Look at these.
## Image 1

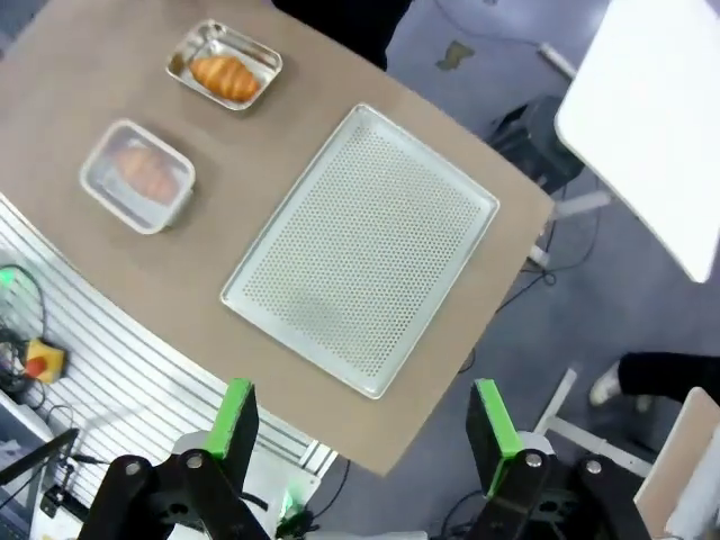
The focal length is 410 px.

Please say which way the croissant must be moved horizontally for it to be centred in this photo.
Right.
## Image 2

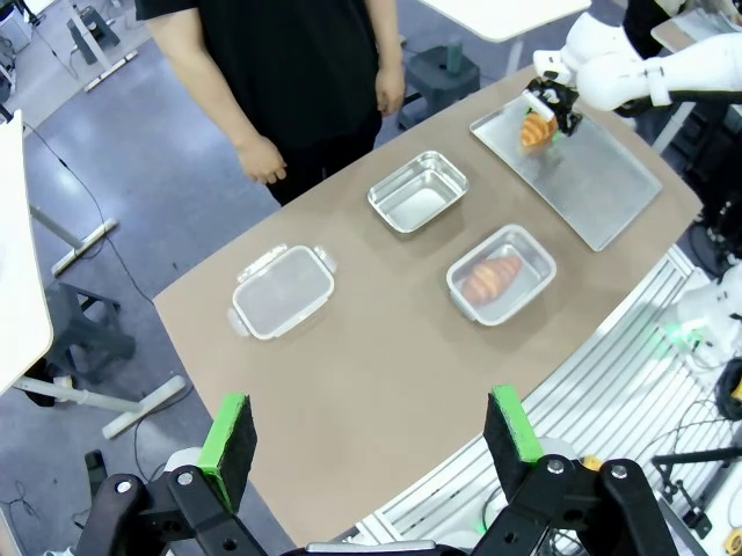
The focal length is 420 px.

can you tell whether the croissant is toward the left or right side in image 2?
Right.
